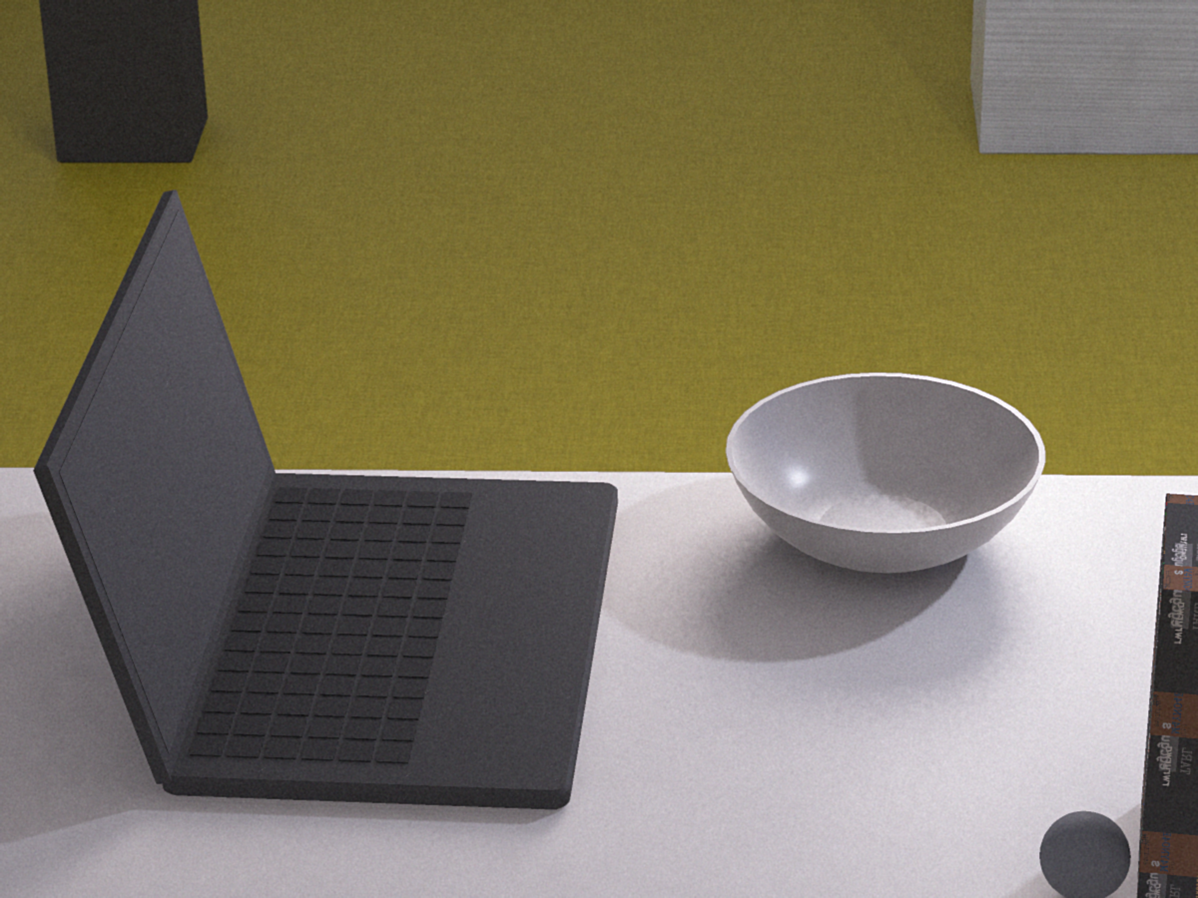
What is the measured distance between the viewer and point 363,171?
381.3cm

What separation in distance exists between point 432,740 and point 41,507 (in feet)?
1.145

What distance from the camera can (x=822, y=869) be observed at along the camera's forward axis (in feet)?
5.168

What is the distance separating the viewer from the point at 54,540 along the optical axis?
1851 mm

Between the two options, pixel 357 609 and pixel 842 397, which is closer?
pixel 357 609

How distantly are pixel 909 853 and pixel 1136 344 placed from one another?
1895 millimetres

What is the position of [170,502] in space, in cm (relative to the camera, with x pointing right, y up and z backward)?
(-22.3, -2.8, -170.2)

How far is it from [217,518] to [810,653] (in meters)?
0.328

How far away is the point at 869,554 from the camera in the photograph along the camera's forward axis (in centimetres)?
175.4

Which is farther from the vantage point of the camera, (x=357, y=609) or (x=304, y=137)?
(x=304, y=137)

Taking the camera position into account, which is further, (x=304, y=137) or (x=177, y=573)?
(x=304, y=137)

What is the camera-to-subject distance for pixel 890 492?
1871 mm

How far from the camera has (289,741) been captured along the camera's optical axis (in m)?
1.653

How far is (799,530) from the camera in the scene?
5.775 feet

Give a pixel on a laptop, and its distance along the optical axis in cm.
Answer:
(311, 582), 178.4 cm

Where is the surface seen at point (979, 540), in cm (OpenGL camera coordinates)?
(20.6, -4.9, -176.7)

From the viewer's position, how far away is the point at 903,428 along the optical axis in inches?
74.28

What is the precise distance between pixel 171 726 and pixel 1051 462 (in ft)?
5.573
